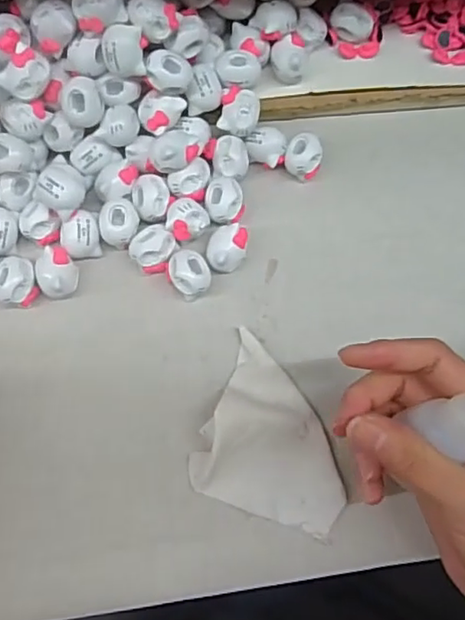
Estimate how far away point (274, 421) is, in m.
0.284
